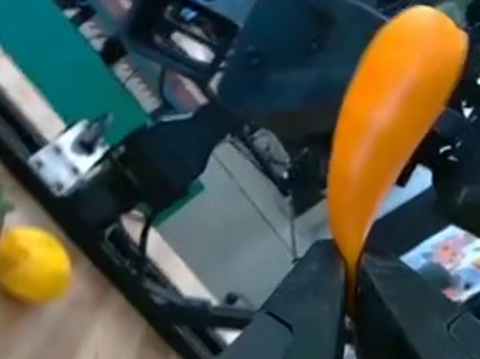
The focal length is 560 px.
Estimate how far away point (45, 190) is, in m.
0.57
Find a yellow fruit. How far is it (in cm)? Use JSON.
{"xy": [31, 256], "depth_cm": 45.4}
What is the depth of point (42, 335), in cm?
46.4
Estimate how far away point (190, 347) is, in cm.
63.4
